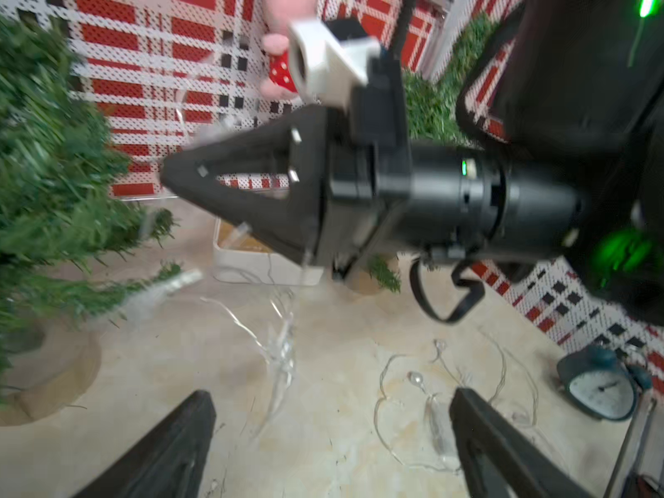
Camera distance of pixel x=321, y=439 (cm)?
Depth: 31.7cm.

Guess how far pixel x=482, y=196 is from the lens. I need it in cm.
11.9cm.

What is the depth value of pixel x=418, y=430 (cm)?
Roughly 35.4cm.

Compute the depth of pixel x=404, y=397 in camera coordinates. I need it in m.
0.381m or so.

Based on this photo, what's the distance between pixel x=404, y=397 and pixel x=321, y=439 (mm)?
Best guess: 127mm.

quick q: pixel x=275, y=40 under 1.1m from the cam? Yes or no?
Yes.

